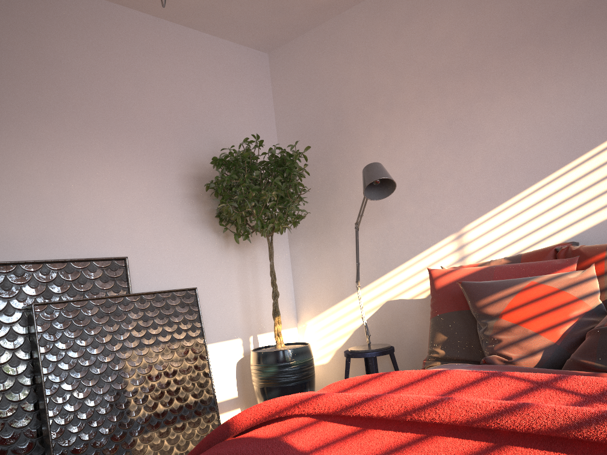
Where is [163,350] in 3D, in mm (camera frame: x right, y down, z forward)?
(-843, 742, 3176)

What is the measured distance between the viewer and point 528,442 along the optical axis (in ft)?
3.81

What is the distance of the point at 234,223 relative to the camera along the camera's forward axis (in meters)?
3.71

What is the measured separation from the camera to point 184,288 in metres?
3.40

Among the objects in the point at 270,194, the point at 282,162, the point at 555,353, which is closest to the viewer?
the point at 555,353

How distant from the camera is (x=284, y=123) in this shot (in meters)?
4.43

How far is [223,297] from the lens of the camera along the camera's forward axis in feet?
12.5

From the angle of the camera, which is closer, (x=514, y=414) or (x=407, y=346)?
(x=514, y=414)

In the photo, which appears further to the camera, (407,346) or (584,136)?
(407,346)

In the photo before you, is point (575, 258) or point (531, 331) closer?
point (531, 331)

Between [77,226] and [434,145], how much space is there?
2263 mm

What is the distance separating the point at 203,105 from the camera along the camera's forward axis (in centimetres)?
397

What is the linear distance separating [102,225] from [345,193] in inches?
67.9

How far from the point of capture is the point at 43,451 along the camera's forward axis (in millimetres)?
2666

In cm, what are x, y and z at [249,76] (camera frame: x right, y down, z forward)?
(-44, -121, 436)

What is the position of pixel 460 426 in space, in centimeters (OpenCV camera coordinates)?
(39, 49, 129)

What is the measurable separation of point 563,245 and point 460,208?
708mm

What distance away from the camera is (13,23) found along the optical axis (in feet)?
10.1

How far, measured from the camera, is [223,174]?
3.78 meters

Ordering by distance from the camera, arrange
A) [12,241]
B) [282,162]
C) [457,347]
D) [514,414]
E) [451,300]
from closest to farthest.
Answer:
[514,414]
[457,347]
[451,300]
[12,241]
[282,162]

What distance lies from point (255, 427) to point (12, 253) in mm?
1830

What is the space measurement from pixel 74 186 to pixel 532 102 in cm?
269

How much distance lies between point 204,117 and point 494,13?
2.04 meters
